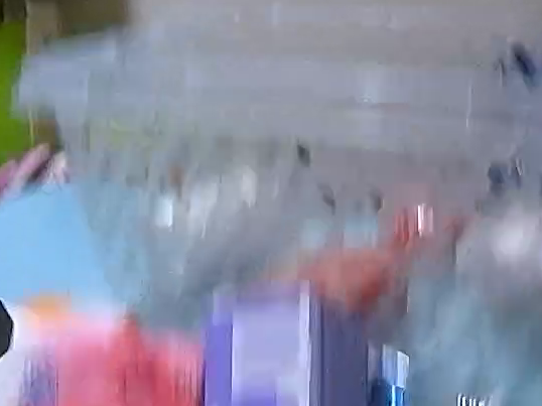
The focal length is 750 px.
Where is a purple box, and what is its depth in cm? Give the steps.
Location: (286, 360)
Opposite edges: (205, 390), (368, 390)
Span in the image = 368 − 205 = 163 px
Real span ≈ 4.8 cm
Depth = focal length × real span ÷ span in the image = 750 × 4.8 ÷ 163 = 22.1 cm
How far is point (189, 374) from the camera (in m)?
0.219
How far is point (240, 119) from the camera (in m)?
0.236
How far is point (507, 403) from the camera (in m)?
0.252
